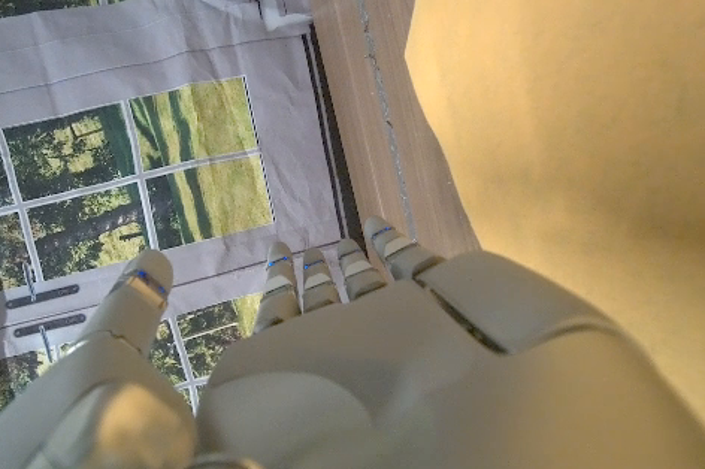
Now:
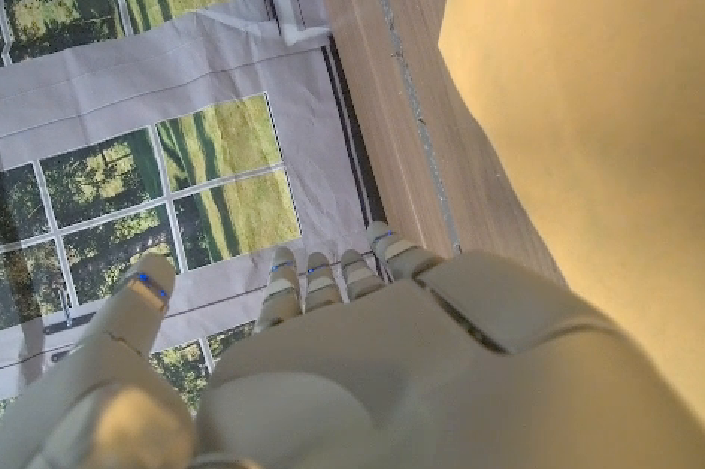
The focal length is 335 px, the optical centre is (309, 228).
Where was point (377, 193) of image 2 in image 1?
[349, 185]
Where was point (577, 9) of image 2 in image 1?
[510, 51]
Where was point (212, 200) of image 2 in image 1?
[186, 182]
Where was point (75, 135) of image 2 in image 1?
[42, 105]
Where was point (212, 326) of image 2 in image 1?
[182, 306]
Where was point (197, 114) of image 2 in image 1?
[173, 93]
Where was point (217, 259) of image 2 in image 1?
[189, 240]
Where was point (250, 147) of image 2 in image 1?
[226, 130]
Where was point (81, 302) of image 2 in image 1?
[46, 278]
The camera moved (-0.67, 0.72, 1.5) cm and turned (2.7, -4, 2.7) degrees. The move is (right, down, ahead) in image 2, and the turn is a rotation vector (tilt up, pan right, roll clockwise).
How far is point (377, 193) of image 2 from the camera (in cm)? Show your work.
Same point in image 1: (349, 185)
Lens distortion: small
Corrected for the turn = (349, 185) rotated by (-2.7, 4, -2.7) degrees = (371, 198)
Parallax in x = 371 - 377 = -6 px, too small to triangulate
Depth ≈ 56.1 cm
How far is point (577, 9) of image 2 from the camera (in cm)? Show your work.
Same point in image 1: (510, 51)
Lens distortion: small, but non-square pixels can throw off triangulation
Depth ≈ 12.0 cm
